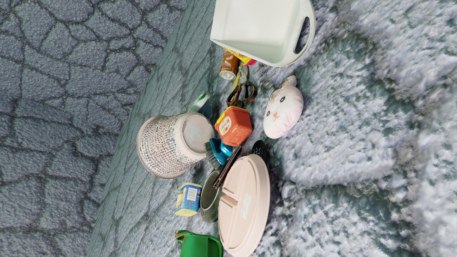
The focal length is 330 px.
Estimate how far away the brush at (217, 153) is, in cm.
95.3
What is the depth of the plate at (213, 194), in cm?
91.9
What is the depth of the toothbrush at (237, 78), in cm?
108.8
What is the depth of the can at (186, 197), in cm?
100.4
